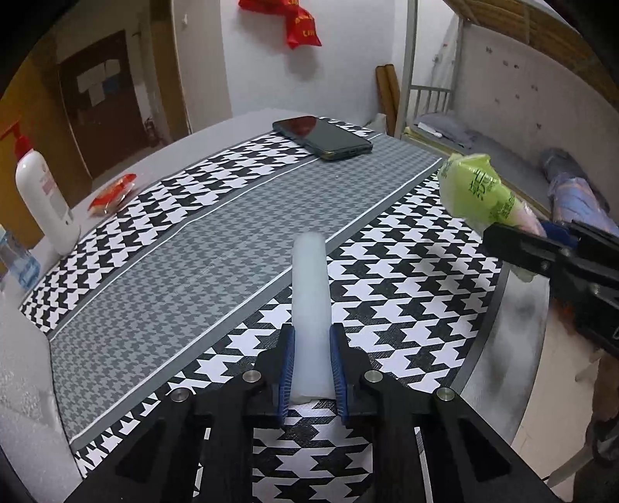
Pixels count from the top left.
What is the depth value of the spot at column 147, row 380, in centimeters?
Around 10.9 centimeters.
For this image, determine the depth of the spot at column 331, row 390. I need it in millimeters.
107 millimeters or so.
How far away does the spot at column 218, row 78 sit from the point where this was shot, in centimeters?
Somewhere near 90.0 centimeters.
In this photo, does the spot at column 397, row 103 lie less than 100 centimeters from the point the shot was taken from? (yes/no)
No
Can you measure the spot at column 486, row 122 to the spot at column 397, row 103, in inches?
Looks like 32.0 inches.
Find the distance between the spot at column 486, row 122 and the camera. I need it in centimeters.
124.2 centimeters from the camera.
